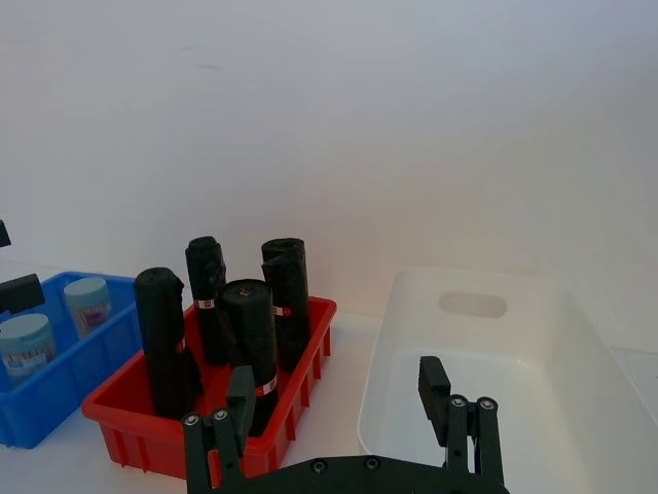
<question>What's the length of the vector from the spot at column 202, row 188 to the cotton swabs located at column 26, row 347?</question>
<answer>About 0.301 m.</answer>
<question>Which is nearer to the camera, would you say: the spot at column 17, row 83 or the spot at column 423, row 54?</question>
<answer>The spot at column 423, row 54.</answer>
<question>Work out how far the spot at column 538, row 34 is from the spot at column 17, row 83.</question>
<answer>About 0.745 m.</answer>
<question>What's the camera's distance to the cotton swabs located at column 26, row 347?</question>
<answer>About 0.433 m.</answer>
<question>please estimate depth for the spot at column 551, row 339</question>
<answer>About 0.454 m.</answer>
<question>how much farther is the spot at column 202, row 188 compared to the spot at column 538, row 34</question>
<answer>About 0.184 m.</answer>
<question>Depth of the spot at column 638, row 23 from the viewer?</question>
<answer>About 0.406 m.</answer>
